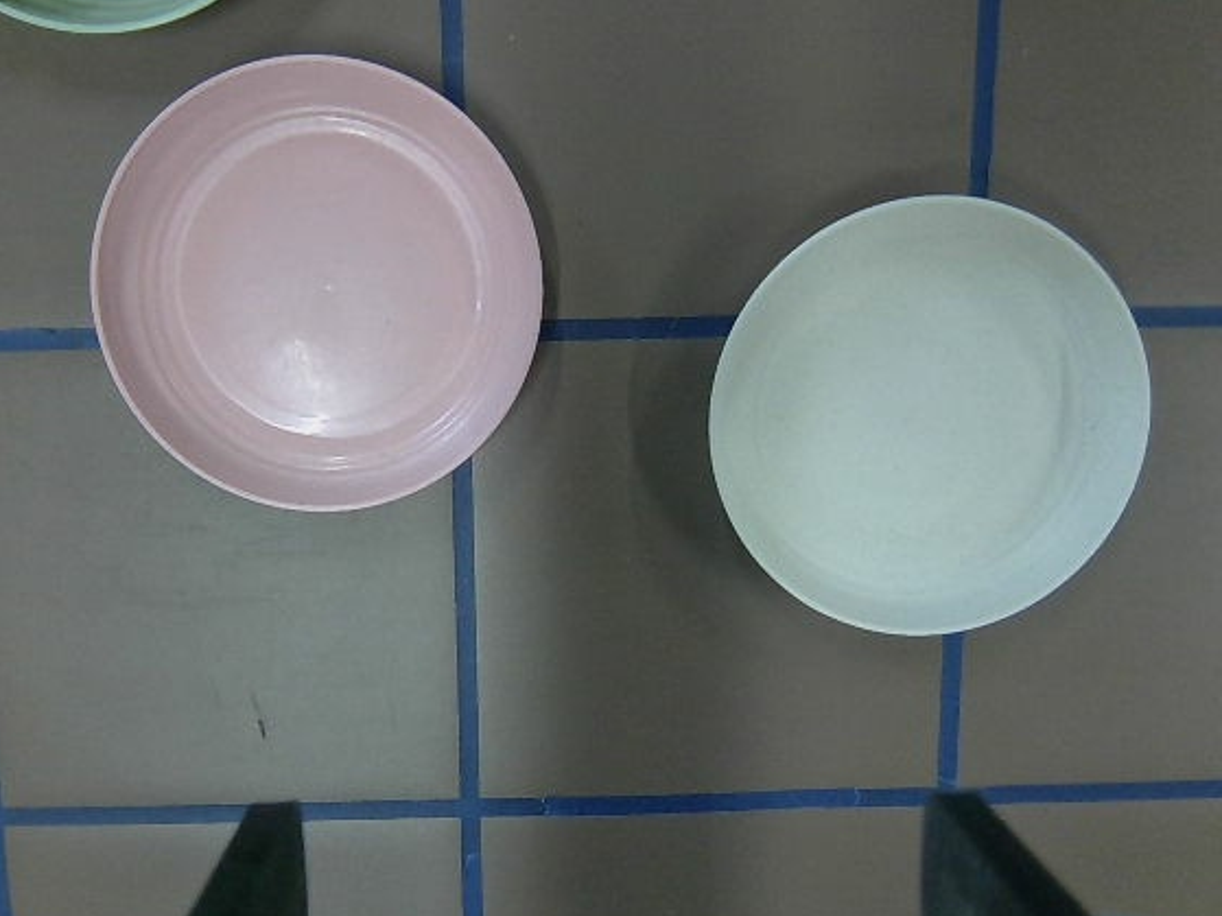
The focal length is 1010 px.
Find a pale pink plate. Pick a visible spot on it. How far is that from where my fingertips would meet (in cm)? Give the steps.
Where the fingertips would meet: pixel (606, 820), depth: about 16.0 cm
Pale pink plate: pixel (315, 265), depth: about 47.2 cm
Forward = object depth - fingertip depth = 47.2 - 16.0 = 31.2 cm
Right of the fingertips: about -11.1 cm
Down from the fingertips: about -14.6 cm
Total distance = sqrt(forward^2 + right^2 + down^2) = sqrt(31.2^2 + (-11.1)^2 + (-14.6)^2) = 36.2 cm
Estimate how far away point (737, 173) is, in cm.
47.1
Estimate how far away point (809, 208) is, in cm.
47.3
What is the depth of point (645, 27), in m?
0.46
